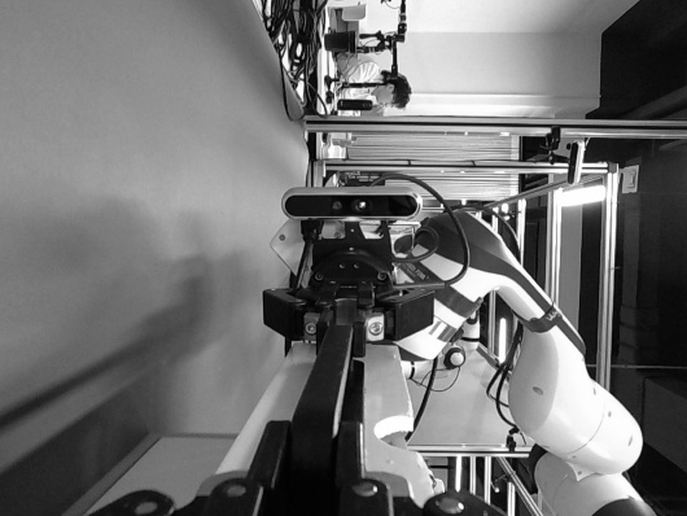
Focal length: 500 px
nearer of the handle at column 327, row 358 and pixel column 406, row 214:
The handle at column 327, row 358
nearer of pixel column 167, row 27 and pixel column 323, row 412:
Pixel column 323, row 412
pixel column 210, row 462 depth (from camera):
35.5cm
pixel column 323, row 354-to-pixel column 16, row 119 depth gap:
4.9cm
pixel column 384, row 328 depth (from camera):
30.9cm
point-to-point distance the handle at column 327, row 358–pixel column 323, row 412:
4.3cm
